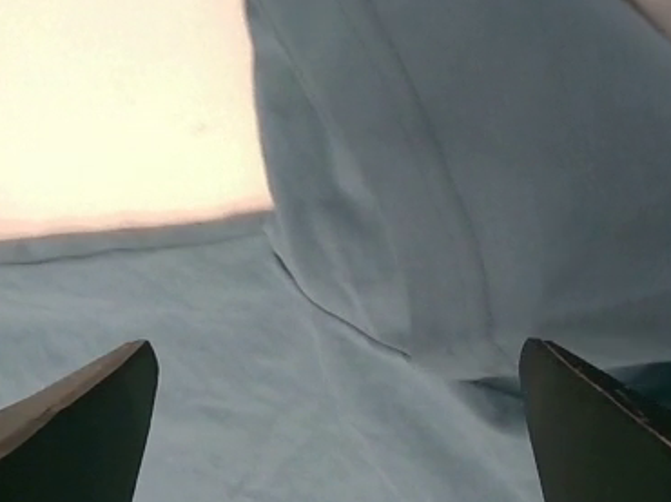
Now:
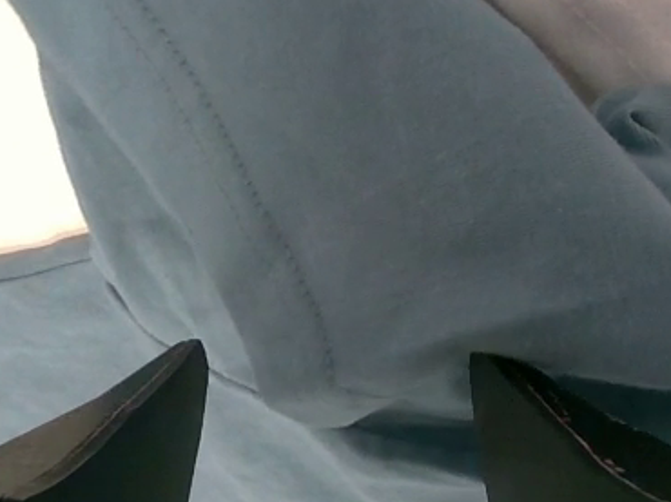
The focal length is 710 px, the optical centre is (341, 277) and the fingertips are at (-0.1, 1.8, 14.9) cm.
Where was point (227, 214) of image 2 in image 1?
[423, 196]
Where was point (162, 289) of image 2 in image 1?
[331, 261]
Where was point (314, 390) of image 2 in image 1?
[469, 347]
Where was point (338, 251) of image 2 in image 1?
[516, 230]
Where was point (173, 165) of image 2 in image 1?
[380, 153]
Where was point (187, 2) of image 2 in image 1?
[416, 22]
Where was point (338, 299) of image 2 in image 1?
[507, 271]
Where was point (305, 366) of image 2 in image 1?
[465, 327]
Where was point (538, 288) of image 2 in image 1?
out of view
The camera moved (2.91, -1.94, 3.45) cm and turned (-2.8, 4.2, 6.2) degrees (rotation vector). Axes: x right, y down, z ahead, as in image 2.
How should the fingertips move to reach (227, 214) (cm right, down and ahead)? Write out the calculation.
Same point in image 1: (423, 196)
Lens distortion: small
With the camera's turn undone = (423, 196) rotated by (2.8, -4.2, -6.2) degrees = (360, 156)
Parallax in x = 360 − 227 = 133 px
Pixels from centre = 360 − 341 = 19 px
Depth = (focal length × move right − pixels from centre × move ahead) ÷ parallax = (710 × 2.91 − 19 × 3.45) ÷ 133 = (2066.1 − 65.55) ÷ 133 = 2000.55 ÷ 133 = 15.0 cm
Right of the camera = (x − centre x) × depth ÷ focal length = (227 − 341) × 15.0 ÷ 710 = -2.4 cm
Down from the camera = (y − centre y) × depth ÷ focal length = (214 − 277) × 15.0 ÷ 710 = -1.3 cm
Offset = (right, down, depth) − fingertips = (-2.4, -1.3, 15.0) − (-0.1, 1.8, 14.9) = (-2.3, -3.1, 0.1) cm
Between the fingers? no
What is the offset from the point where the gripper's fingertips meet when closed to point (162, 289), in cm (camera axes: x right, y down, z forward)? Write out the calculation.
Same point in image 1: (331, 261)
Lens distortion: small
With the camera's turn undone = (331, 261) rotated by (2.8, -4.2, -6.2) degrees = (275, 230)
Parallax in x = 275 − 162 = 113 px
Pixels from centre = 275 − 341 = -66 px
Depth = (focal length × move right − pixels from centre × move ahead) ÷ parallax = (710 × 2.91 − (-66) × 3.45) ÷ 113 = (2066.1 − (-227.7)) ÷ 113 = 2293.8 ÷ 113 = 20.3 cm
Right of the camera = (x − centre x) × depth ÷ focal length = (162 − 341) × 20.3 ÷ 710 = -5.1 cm
Down from the camera = (y − centre y) × depth ÷ focal length = (289 − 277) × 20.3 ÷ 710 = 0.3 cm
Offset = (right, down, depth) − fingertips = (-5.1, 0.3, 20.3) − (-0.1, 1.8, 14.9) = (-5.0, -1.5, 5.4) cm
Between the fingers? no
